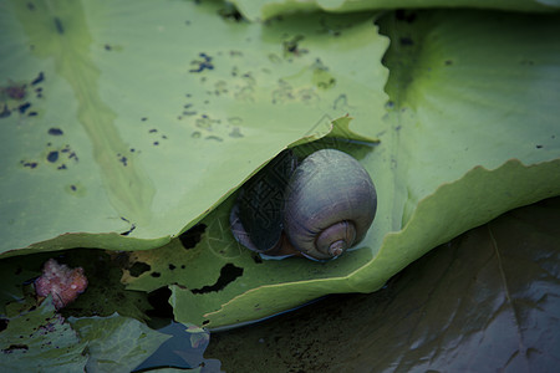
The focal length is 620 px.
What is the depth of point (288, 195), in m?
0.200
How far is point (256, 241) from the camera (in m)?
0.203
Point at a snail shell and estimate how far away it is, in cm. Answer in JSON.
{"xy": [306, 207], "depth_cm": 19.2}
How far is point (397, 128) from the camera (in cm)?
21.6
